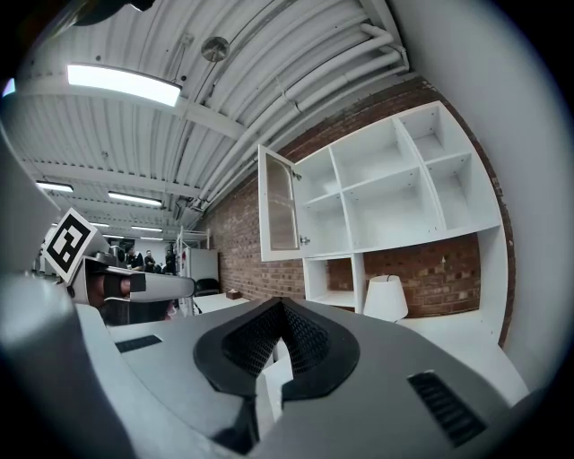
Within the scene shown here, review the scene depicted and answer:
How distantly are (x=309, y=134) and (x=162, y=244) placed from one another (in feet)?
18.28

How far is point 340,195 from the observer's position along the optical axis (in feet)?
2.27

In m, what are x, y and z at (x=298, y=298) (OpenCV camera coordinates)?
(0.106, 0.607, 1.120)

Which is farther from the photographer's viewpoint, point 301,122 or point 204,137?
point 204,137

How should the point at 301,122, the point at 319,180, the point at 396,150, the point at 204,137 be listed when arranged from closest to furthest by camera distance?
the point at 396,150, the point at 319,180, the point at 301,122, the point at 204,137

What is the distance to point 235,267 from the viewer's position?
6.255ft

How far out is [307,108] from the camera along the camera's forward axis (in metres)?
1.05

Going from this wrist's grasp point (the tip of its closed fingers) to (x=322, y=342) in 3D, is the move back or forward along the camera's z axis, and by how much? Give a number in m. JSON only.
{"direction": "back", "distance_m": 0.050}

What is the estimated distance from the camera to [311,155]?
796mm

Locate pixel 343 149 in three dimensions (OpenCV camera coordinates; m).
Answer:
(0.353, -0.501, 0.732)

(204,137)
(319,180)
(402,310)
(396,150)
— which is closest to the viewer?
(402,310)

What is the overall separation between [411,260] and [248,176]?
2081 millimetres

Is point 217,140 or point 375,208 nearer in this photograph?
point 375,208

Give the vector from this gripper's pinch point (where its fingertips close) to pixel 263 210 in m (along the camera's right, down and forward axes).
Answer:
(-0.101, -0.144, 0.514)

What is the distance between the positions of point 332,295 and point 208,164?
258.7 cm

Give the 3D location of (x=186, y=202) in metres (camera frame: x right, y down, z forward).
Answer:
(-2.567, -0.708, 2.970)

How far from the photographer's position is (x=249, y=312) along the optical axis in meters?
0.08

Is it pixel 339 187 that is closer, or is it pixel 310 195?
pixel 339 187

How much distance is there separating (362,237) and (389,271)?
0.27 metres

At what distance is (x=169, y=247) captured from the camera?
2.87 m

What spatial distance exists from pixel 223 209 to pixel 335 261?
2251 mm

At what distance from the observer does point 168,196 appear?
276.8 centimetres

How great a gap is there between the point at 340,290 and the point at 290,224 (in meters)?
0.61

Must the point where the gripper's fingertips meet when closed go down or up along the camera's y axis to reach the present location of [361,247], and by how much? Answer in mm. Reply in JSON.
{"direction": "down", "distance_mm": 50}

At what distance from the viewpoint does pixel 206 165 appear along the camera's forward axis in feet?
6.71

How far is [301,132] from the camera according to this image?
128.0 cm

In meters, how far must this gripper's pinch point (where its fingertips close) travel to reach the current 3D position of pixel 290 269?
1.16
